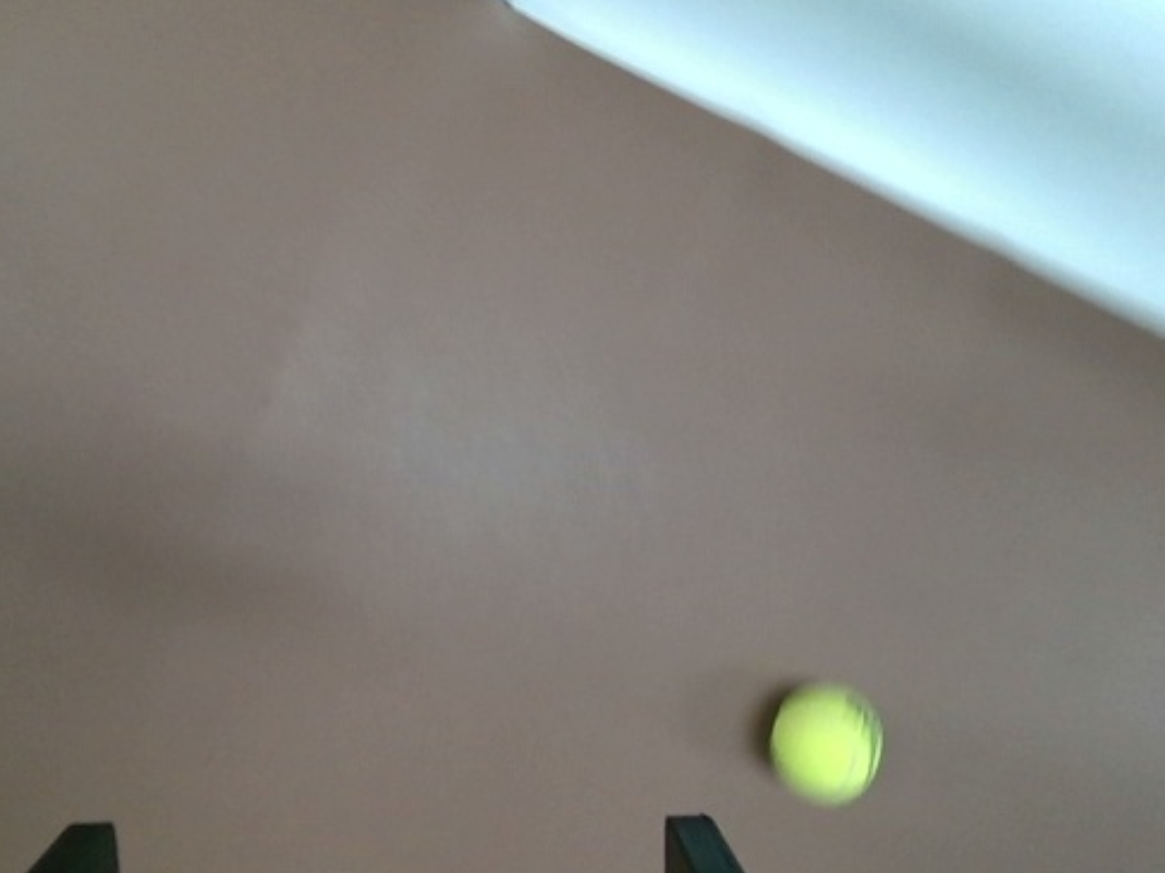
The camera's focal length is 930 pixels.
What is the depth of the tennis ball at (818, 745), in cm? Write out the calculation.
Real span ~ 6.7 cm
Edge pixels: (771, 745), (881, 745)
Apparent span = 881 - 771 = 110 px
Depth = focal length * real span / apparent span = 930 * 6.7 / 110 = 56.6 cm
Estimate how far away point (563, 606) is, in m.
0.60
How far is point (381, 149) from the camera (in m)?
0.56
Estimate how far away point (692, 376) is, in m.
0.60
